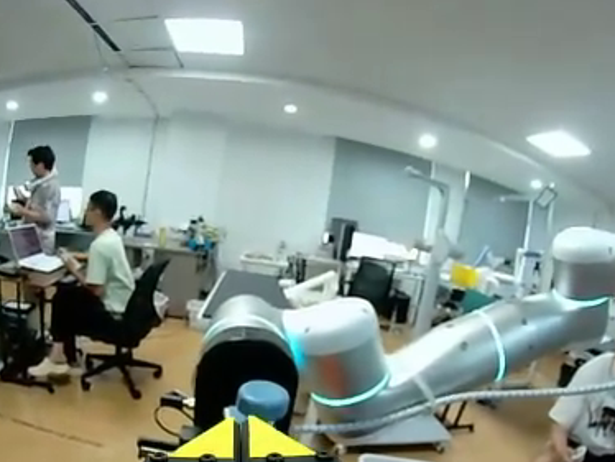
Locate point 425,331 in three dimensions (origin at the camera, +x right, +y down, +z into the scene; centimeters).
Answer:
(77.1, 60.4, 208.4)

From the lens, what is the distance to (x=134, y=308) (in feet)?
5.737

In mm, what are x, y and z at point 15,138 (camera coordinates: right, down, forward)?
(-4646, -1811, 4165)

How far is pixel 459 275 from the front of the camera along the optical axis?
13.943 ft

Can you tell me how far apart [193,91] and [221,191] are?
64.97 inches

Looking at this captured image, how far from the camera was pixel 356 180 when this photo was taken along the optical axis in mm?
5294

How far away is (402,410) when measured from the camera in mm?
362

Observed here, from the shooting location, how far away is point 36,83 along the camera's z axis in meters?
2.731

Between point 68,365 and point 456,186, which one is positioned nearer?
point 68,365

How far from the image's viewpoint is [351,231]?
4.896 meters

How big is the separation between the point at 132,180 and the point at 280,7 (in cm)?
361.4

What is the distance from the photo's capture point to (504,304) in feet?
1.387

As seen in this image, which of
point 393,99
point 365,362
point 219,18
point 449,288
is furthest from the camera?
point 449,288

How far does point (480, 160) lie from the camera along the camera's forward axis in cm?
462.7

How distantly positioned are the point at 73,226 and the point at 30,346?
2.868 metres

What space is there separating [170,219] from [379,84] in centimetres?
325.4

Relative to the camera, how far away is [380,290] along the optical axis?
372.4 centimetres

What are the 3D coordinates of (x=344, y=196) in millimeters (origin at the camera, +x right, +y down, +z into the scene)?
(566, -526, 5266)

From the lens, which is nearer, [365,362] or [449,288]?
[365,362]

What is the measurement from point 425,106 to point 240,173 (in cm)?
270.6

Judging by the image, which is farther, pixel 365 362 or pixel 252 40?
pixel 252 40

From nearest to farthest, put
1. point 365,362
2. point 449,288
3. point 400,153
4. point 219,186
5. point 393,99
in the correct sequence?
point 365,362, point 393,99, point 449,288, point 219,186, point 400,153

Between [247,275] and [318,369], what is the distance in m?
2.120
